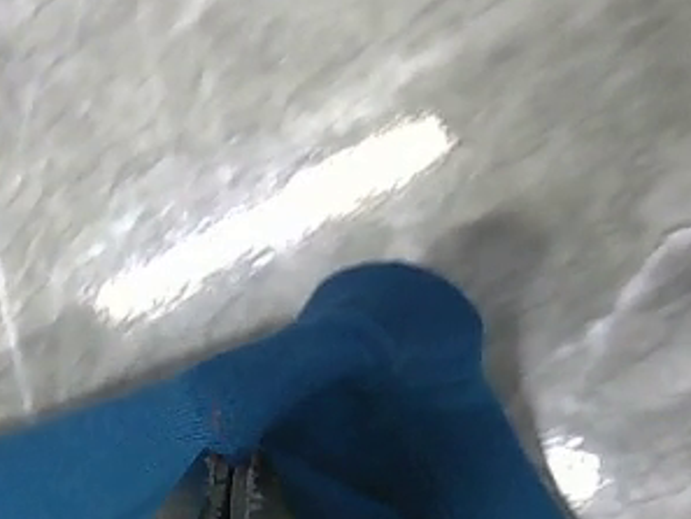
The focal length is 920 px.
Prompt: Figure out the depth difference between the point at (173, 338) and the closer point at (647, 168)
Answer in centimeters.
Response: 4.9

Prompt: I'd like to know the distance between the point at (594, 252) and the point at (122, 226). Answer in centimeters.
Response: 11.8

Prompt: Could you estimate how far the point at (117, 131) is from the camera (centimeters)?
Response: 23.3

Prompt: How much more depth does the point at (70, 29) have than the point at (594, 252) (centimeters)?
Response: 3.6

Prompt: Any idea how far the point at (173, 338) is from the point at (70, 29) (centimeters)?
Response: 8.3

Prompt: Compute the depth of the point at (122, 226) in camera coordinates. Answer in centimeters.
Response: 23.8

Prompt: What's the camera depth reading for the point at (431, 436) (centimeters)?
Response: 20.3

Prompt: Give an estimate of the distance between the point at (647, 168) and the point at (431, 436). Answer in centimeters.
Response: 7.1

